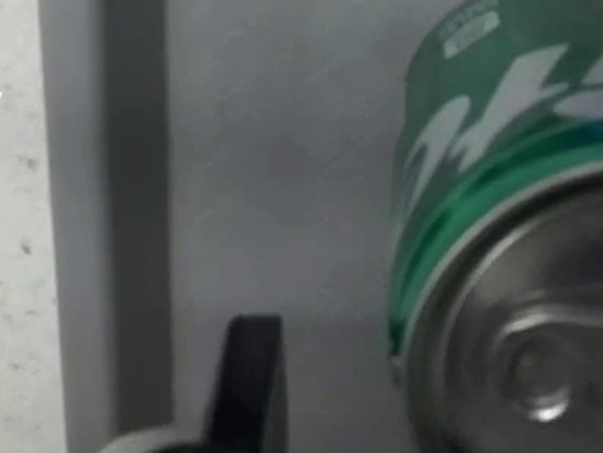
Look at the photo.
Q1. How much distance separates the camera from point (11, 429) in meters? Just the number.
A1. 0.263

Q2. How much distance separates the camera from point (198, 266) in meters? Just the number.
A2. 0.239

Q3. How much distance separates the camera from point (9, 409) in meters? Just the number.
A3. 0.261

